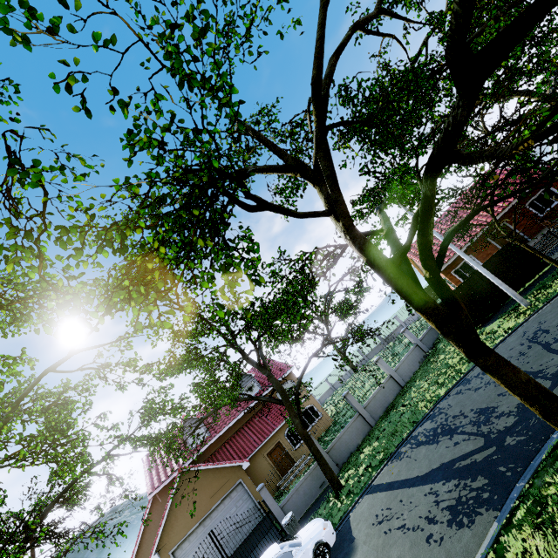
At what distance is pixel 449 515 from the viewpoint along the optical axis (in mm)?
7402

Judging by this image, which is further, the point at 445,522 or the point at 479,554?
the point at 445,522

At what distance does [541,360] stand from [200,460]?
24242mm

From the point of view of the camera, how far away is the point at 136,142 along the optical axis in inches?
159

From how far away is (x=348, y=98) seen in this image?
890 centimetres

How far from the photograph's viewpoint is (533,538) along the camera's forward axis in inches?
207

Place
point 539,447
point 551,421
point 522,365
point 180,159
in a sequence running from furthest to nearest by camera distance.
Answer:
point 522,365
point 539,447
point 551,421
point 180,159

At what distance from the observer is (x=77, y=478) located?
12.7 meters

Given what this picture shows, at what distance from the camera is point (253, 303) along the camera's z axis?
422 cm

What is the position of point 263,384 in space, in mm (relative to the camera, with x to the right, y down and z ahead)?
(-1527, 10602, 27922)

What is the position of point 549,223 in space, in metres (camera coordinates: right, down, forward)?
(18.13, -3.71, 18.69)

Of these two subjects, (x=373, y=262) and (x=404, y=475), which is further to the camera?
(x=404, y=475)

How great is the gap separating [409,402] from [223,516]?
13417 mm

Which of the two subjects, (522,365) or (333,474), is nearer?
(522,365)

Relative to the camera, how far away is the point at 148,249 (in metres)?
9.70

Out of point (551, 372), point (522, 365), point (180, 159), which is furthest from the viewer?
point (522, 365)

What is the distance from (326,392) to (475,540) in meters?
40.2

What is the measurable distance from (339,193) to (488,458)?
8.66 metres

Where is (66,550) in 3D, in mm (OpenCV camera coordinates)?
(-19380, 24792, 25469)

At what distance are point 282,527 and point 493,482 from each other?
11542 mm

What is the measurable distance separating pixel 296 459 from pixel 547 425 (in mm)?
19859

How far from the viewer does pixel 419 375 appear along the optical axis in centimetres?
1867

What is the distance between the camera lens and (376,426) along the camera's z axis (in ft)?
56.0
